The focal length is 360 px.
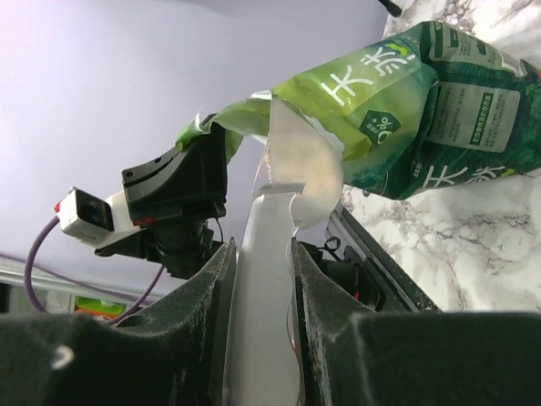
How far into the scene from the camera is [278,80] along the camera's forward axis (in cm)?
77.6

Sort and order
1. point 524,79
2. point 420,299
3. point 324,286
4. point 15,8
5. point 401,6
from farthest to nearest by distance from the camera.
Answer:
point 15,8 → point 401,6 → point 420,299 → point 524,79 → point 324,286

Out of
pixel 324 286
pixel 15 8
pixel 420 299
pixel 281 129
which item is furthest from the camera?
pixel 15 8

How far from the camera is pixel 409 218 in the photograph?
461mm

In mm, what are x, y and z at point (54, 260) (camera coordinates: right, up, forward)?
(-515, -138, 858)

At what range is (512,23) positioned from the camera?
0.33 meters

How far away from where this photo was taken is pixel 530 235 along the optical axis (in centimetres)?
26.0

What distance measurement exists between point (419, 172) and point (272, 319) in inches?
8.36

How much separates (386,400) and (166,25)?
2.754 feet

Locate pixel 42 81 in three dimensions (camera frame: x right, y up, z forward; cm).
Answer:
(-48.0, 25.6, 75.8)

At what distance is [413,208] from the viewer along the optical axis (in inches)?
17.79

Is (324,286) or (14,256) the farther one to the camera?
(14,256)

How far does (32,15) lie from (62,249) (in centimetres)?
50.7

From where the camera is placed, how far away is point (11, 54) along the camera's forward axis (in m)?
0.74

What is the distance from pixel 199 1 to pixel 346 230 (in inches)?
21.93

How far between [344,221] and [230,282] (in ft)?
2.14

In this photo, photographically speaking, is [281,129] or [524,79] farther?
[524,79]

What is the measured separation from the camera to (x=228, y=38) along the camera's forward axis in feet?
2.47

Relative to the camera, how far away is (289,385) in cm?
9.1

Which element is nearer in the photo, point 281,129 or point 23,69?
point 281,129

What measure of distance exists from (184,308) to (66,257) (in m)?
0.91

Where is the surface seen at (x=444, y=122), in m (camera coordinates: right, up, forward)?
(0.127, 0.059, 0.256)

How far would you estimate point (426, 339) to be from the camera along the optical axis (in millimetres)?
32
